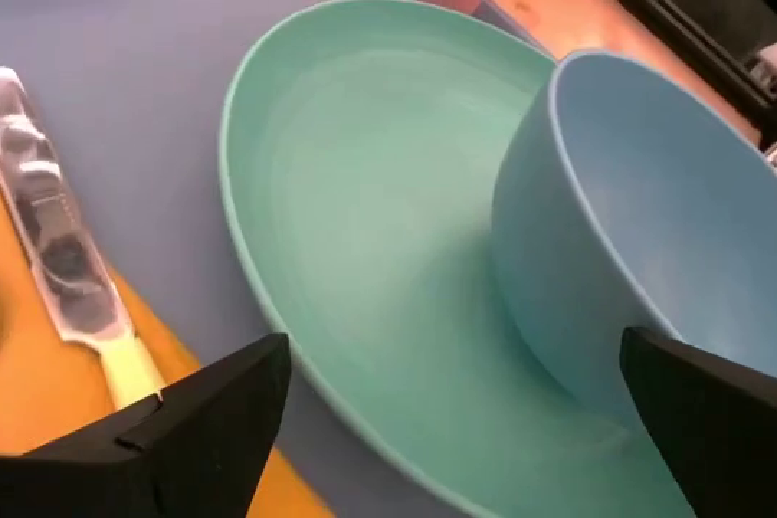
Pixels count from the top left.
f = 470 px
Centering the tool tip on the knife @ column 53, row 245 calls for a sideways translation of 10.5 cm to the left.
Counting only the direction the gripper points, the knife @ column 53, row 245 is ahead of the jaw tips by 2.0 cm.
